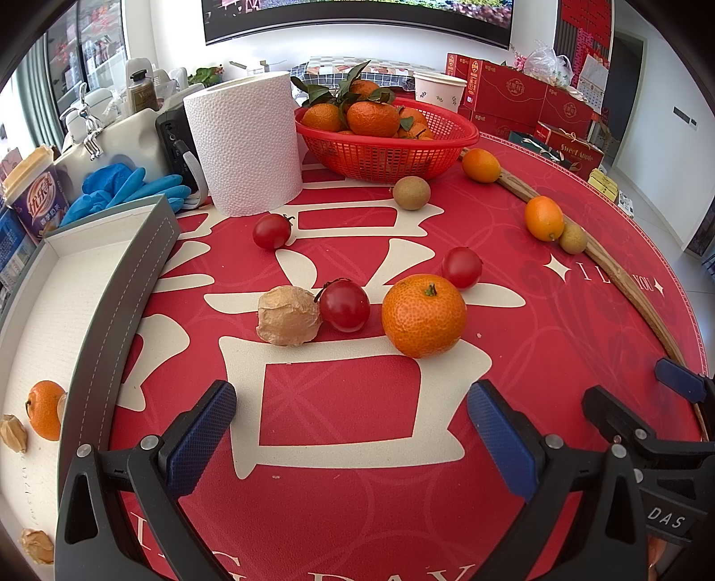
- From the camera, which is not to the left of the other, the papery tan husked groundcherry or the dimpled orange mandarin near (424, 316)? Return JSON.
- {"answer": "the dimpled orange mandarin"}
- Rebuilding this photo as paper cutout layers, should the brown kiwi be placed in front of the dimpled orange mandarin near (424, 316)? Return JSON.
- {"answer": "no"}
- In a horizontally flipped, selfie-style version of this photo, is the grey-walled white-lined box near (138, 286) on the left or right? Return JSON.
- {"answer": "right"}
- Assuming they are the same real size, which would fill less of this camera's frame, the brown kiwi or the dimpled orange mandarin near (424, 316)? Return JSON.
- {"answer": "the brown kiwi"}
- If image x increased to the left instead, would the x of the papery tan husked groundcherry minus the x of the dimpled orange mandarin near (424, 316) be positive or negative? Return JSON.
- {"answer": "positive"}
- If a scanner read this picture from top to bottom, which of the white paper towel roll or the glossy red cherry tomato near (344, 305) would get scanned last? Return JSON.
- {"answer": "the glossy red cherry tomato"}
